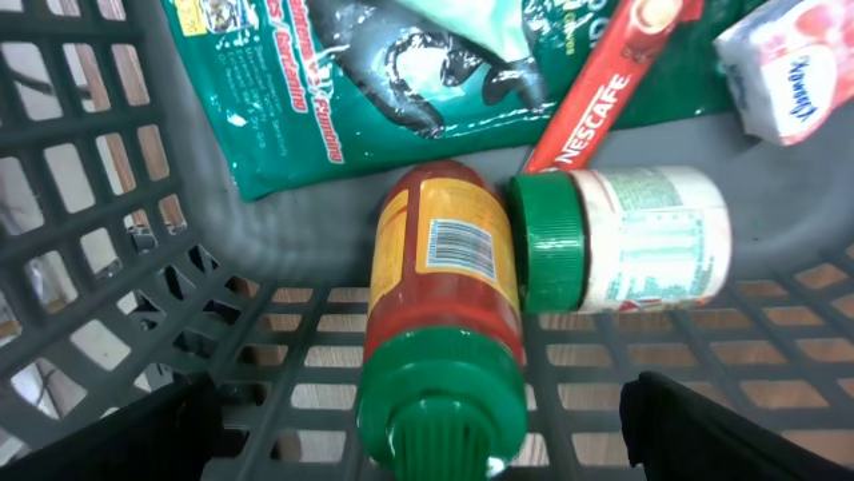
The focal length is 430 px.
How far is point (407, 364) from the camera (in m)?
0.107
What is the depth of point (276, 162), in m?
0.215
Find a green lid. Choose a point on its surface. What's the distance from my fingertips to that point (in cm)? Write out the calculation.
Where the fingertips would meet: at (424, 395), depth ~ 9.5 cm
Green lid: at (547, 218), depth ~ 18.6 cm
Ahead = object depth - fingertip depth = 18.6 - 9.5 = 9.1 cm
Right of the fingertips ~ 5.2 cm
Down from the fingertips ~ -4.4 cm
Straight-line distance = sqrt(ahead**2 + right**2 + down**2) = sqrt(9.1**2 + 5.2**2 + (-4.4)**2) = 11.4 cm
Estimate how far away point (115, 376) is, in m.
0.170
